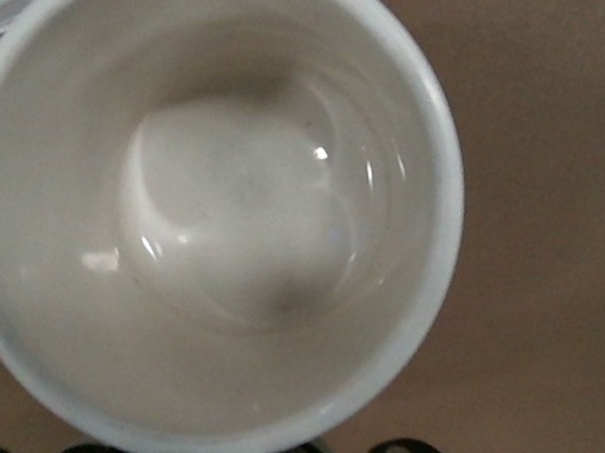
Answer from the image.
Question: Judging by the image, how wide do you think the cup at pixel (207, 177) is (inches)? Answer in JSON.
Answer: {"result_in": 3.7}

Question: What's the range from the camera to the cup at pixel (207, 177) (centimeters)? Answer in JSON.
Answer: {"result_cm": 18.9}

